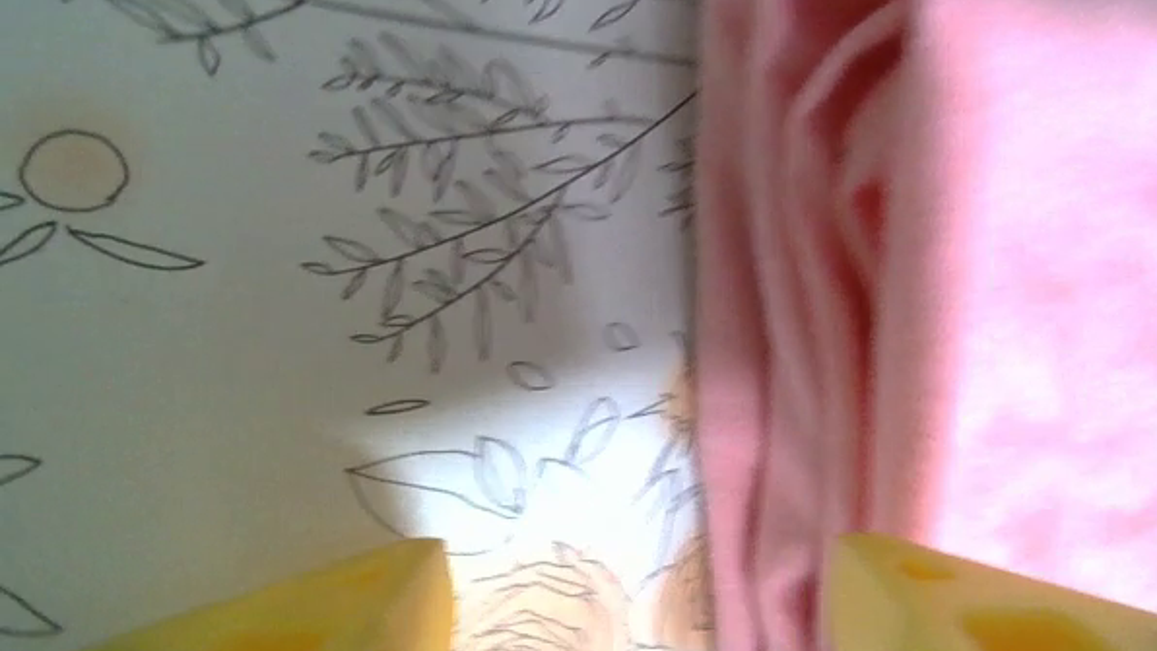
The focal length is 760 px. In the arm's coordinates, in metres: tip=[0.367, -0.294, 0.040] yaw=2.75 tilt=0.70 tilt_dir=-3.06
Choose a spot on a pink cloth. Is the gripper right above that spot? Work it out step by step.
Pink cloth: pixel (967, 185)
Where the gripper would land: (551, 509)
Error right in the image ≈ 0.032 m
Error up in the image ≈ 0.046 m
Image right, in the arm's axes = (cos(yaw), sin(yaw)) = (cos(2.75), sin(2.75)) = (-0.924, 0.382)
Image up, in the arm's axes = (-sin(yaw), cos(yaw)) = (-0.382, -0.924)
Move = error right × image right + error up × image up = 0.032 × (-0.924, 0.382) + 0.046 × (-0.382, -0.924) = (-0.047, -0.030) m
New position = tip + move = (0.367, -0.294) + (-0.047, -0.030) = (0.320, -0.324) m
Distance to move = √((-0.047)² + (-0.030)²) = 0.056 m
Lined up (within 0.02 m)? 0.056 ≥ 0.02, so no
